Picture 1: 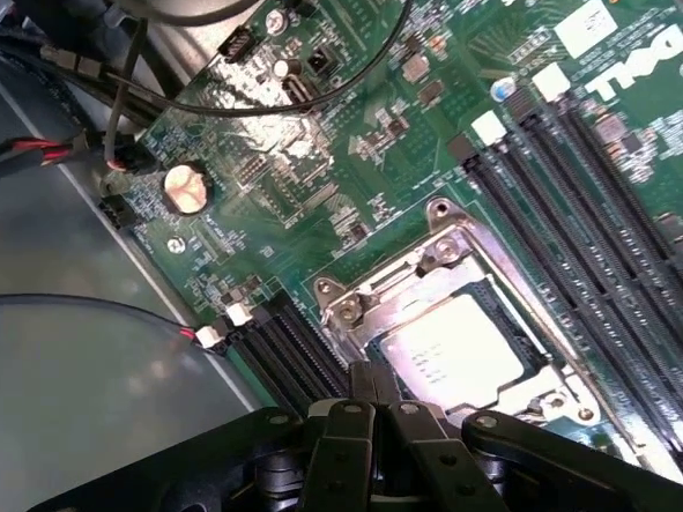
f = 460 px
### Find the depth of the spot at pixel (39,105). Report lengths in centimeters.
approx. 20.4 cm

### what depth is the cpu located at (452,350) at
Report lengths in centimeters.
approx. 17.2 cm

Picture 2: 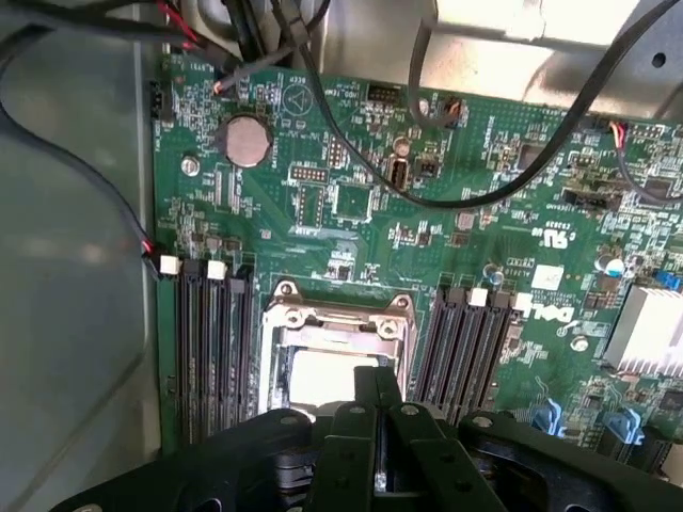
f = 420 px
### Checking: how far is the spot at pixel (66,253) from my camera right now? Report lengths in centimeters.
approx. 13.5 cm

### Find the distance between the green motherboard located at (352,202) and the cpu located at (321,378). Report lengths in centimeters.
approx. 9.0 cm

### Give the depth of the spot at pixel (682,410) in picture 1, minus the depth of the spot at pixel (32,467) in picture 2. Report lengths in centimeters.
2.8 cm

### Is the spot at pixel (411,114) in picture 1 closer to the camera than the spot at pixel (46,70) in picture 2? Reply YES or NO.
NO

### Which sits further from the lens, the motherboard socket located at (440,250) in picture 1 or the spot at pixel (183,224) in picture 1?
the spot at pixel (183,224) in picture 1

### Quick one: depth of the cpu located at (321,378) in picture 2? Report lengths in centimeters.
approx. 21.3 cm

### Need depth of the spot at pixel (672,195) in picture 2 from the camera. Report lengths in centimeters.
approx. 18.6 cm

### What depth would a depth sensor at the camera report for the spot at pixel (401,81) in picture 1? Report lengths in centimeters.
approx. 15.6 cm

